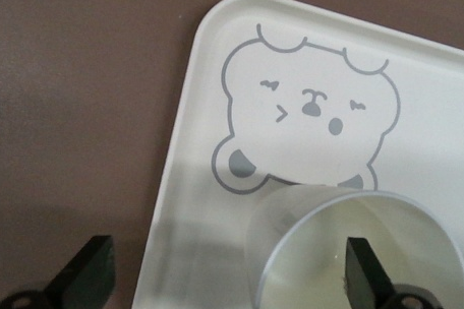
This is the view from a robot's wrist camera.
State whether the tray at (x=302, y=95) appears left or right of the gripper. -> right
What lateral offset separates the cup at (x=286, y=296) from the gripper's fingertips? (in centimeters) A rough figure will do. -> right 3
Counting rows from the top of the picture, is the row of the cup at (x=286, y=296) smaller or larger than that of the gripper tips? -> larger
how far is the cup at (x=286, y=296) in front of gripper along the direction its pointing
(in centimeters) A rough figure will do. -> 3
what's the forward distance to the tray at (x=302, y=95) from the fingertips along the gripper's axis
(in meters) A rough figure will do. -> 0.06
